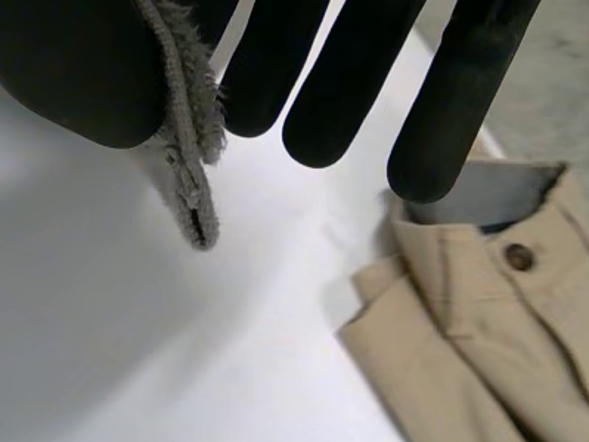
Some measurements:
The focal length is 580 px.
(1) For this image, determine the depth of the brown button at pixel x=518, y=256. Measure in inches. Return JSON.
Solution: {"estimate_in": 13.7}
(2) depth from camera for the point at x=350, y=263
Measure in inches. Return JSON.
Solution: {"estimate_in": 12.7}
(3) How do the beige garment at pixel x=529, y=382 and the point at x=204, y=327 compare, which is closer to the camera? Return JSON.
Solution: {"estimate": "point at x=204, y=327"}
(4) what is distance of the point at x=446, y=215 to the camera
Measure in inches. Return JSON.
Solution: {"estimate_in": 13.7}
